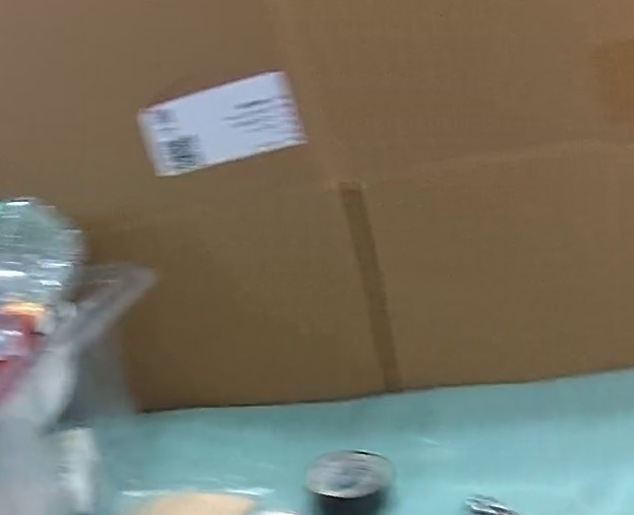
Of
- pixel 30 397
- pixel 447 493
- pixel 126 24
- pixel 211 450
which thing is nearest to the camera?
pixel 30 397

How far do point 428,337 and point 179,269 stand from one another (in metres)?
0.15

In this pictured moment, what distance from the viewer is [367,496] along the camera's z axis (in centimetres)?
33.0

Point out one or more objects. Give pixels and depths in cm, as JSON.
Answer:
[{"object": "big cardboard box", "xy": [261, 83], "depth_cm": 38.0}, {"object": "teal cloth", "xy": [604, 448], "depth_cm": 34.9}]

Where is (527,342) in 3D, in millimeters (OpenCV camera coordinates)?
(121, 45, 411)

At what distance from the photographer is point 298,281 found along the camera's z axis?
419 mm

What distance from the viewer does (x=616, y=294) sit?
1.290 feet

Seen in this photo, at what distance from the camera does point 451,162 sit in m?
0.38

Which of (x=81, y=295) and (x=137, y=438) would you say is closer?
(x=81, y=295)

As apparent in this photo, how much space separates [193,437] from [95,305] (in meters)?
0.12

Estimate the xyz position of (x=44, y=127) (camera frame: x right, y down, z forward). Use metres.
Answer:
(-0.155, -0.080, 0.406)

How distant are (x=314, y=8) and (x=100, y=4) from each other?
0.378 ft

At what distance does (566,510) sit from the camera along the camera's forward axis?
310mm

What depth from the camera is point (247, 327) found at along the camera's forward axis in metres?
0.43

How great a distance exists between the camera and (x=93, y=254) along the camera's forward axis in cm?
43.0

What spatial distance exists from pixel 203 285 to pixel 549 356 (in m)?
0.21

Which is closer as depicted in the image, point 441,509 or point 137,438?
point 441,509

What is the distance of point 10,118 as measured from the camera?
407 millimetres
